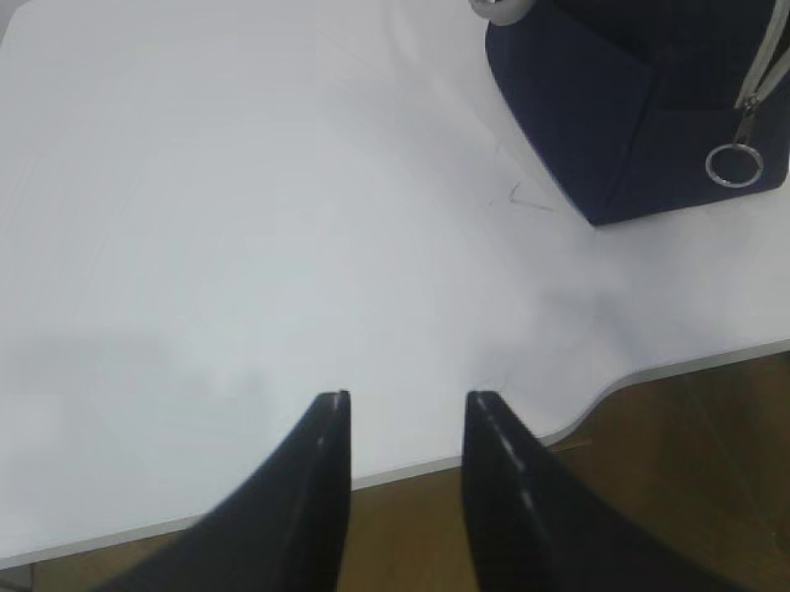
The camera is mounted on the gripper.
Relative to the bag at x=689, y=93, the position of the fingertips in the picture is lower.
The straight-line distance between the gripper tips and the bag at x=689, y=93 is 33.5 cm.
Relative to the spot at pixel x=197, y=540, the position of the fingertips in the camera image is higher.
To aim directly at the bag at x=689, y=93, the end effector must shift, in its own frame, up.
